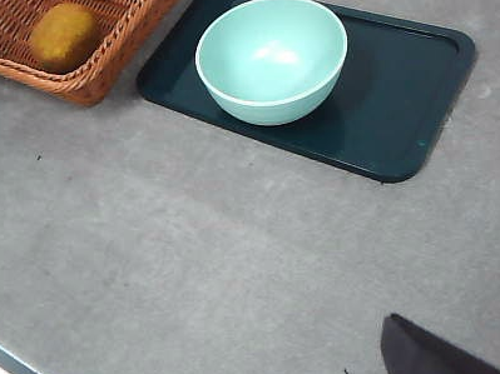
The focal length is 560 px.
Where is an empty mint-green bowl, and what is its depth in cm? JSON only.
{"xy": [271, 55], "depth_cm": 50.6}
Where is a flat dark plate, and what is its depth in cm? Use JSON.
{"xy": [402, 88], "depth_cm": 47.2}
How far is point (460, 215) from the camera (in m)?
0.408
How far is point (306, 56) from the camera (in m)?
0.489
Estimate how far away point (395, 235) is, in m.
0.410
